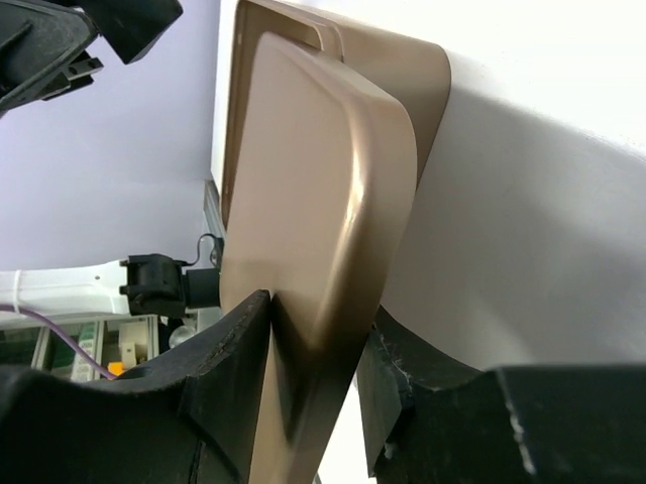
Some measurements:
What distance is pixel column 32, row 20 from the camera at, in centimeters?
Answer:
Around 22.5 centimeters
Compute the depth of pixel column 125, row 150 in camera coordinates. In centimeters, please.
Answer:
Around 74.8 centimeters
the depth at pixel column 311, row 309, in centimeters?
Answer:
Around 10.6 centimeters
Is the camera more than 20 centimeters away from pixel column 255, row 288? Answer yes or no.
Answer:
No
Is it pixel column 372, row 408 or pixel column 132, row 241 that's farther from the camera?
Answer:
Pixel column 132, row 241
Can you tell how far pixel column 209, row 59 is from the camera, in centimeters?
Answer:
Around 70.6 centimeters
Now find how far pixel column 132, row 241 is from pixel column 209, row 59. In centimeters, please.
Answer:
Around 41.5 centimeters
